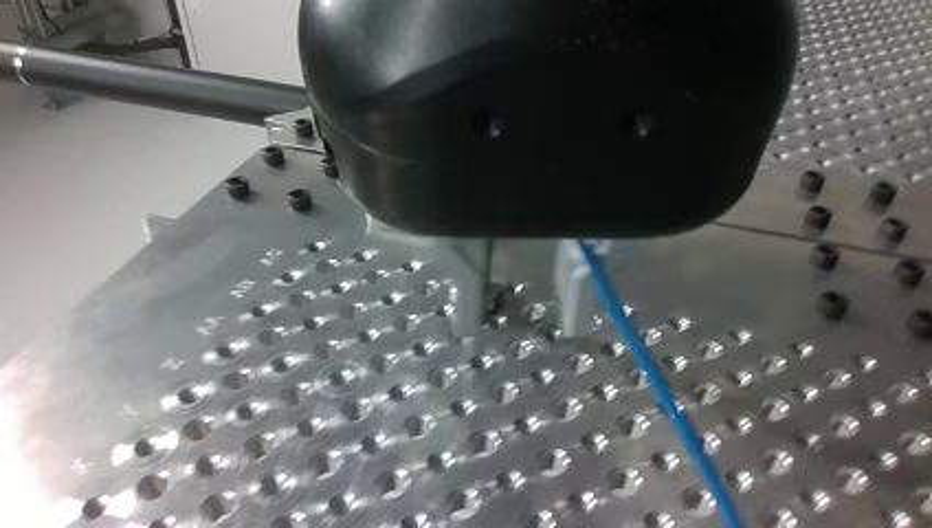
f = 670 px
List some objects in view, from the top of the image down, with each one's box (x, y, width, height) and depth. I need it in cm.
- black tube: [0, 42, 308, 83]; 44.1 cm
- metal bracket: [266, 108, 59, 48]; 33.8 cm
- black bolt: [295, 119, 19, 20]; 33.3 cm
- black bolt: [262, 145, 24, 22]; 31.0 cm
- black bolt: [800, 172, 24, 24]; 30.4 cm
- black bolt: [226, 176, 25, 24]; 28.7 cm
- black bolt: [868, 183, 29, 24]; 29.7 cm
- black bolt: [288, 189, 24, 24]; 28.1 cm
- black bolt: [805, 205, 28, 26]; 28.1 cm
- black bolt: [879, 218, 31, 26]; 27.6 cm
- black bolt: [809, 244, 31, 27]; 25.8 cm
- black bolt: [892, 260, 33, 28]; 25.2 cm
- black bolt: [818, 290, 30, 31]; 23.6 cm

